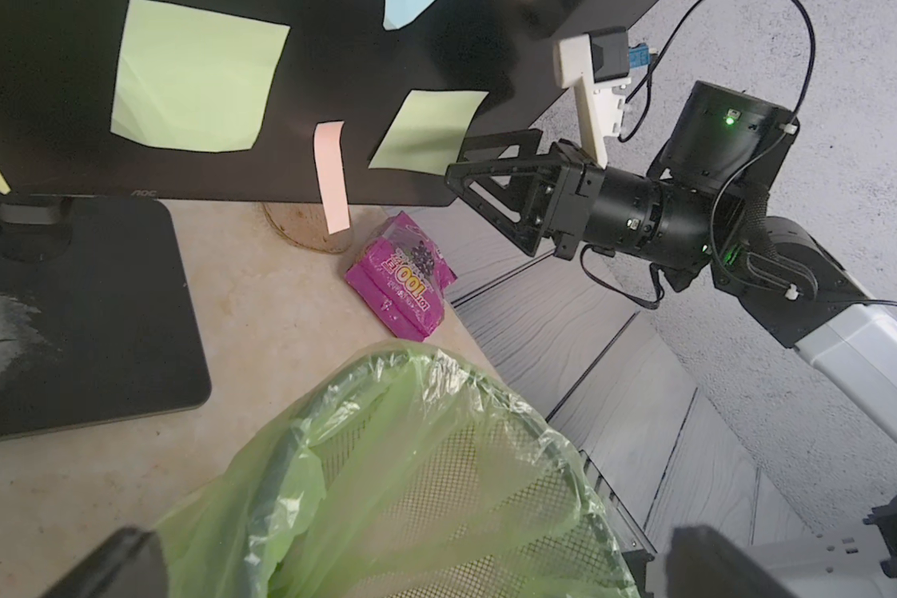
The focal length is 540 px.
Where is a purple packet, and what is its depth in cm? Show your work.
Location: (398, 276)
Edges: (370, 240), (442, 319)
Span in pixels = √((442 - 370)² + (319 - 240)²) = 107 px
Actual span ≈ 13.6 cm
Depth = focal length · actual span / span in pixels = 540 · 13.6 / 107 = 68.6 cm
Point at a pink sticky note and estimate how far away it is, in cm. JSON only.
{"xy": [328, 133], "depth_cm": 36.4}
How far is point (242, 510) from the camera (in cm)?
18.8
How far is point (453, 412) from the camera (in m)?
0.304
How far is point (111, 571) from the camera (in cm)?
7.8
